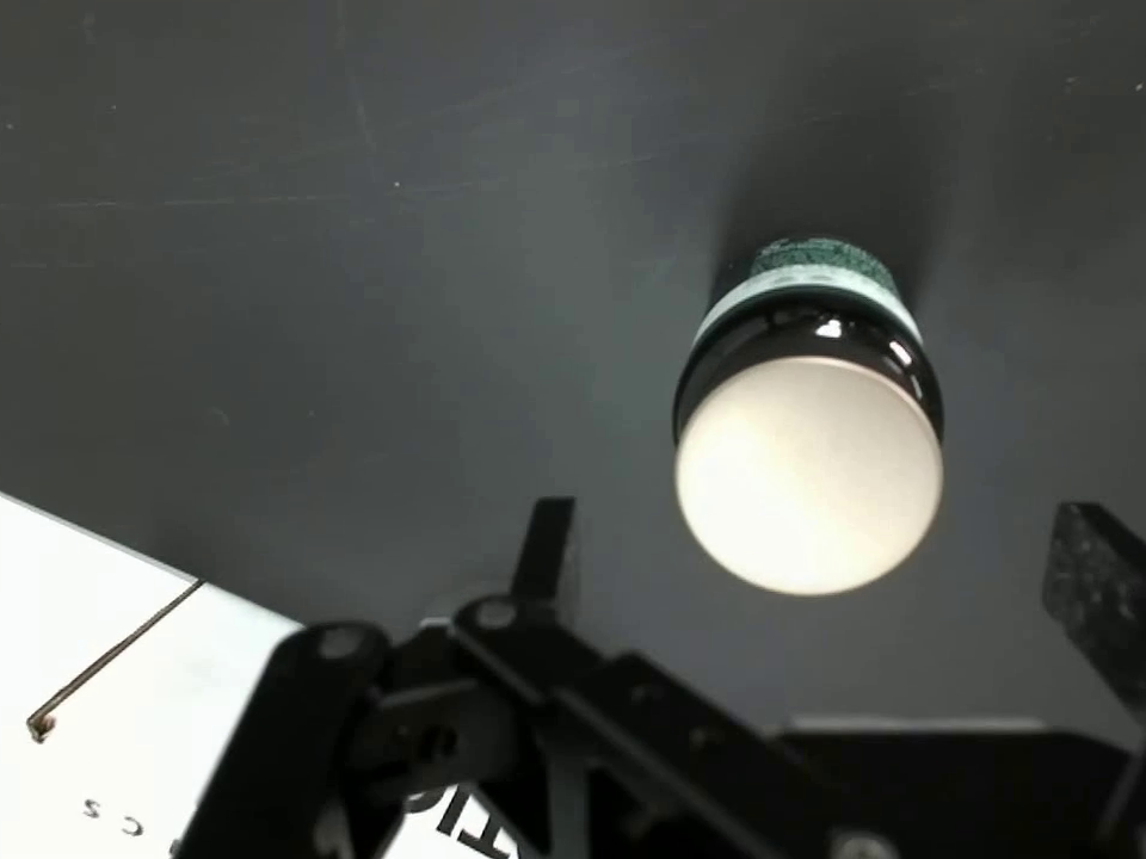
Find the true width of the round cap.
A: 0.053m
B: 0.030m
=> A
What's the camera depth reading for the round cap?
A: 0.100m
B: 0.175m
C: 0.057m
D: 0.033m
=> B
